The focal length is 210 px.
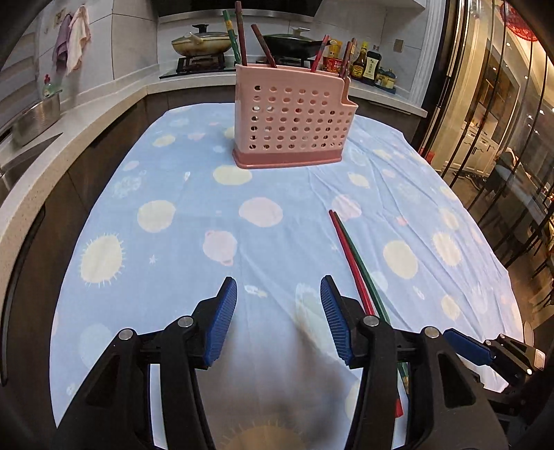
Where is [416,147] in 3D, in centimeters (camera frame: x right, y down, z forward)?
(81.2, -45.5, 99.7)

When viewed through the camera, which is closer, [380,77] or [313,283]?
[313,283]

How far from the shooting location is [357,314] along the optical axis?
0.265 ft

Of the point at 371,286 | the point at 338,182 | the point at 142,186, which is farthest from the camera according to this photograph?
the point at 338,182

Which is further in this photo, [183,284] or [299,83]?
[299,83]

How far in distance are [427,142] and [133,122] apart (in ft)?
4.479

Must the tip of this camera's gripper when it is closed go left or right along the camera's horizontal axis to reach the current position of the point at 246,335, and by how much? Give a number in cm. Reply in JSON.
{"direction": "left", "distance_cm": 2.4}

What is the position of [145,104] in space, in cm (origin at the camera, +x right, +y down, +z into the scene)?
(-49.8, -45.4, 59.6)

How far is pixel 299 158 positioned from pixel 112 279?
0.295 meters

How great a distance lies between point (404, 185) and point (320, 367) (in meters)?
0.331

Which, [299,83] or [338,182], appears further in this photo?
[338,182]

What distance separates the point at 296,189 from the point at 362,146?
0.240m

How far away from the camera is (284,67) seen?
250 mm

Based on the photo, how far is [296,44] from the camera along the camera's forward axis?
2.290 feet

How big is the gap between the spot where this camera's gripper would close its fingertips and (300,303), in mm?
58

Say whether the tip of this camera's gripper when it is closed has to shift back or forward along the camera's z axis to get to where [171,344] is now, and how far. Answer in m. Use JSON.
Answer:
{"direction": "back", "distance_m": 0.071}

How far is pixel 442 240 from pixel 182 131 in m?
0.501

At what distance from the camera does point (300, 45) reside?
27.71 inches

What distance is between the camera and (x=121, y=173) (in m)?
0.262

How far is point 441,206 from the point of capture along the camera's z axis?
0.311 m

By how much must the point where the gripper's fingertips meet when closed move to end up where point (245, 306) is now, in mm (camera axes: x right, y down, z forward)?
(-26, 33, 36)

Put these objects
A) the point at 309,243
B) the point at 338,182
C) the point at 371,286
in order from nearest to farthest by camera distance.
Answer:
the point at 371,286
the point at 309,243
the point at 338,182

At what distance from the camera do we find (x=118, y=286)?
0.156 m

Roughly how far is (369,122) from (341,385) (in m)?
0.635

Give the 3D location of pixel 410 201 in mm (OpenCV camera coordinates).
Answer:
(218, -38, 300)

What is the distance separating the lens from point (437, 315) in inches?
6.71

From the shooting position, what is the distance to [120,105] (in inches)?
15.97
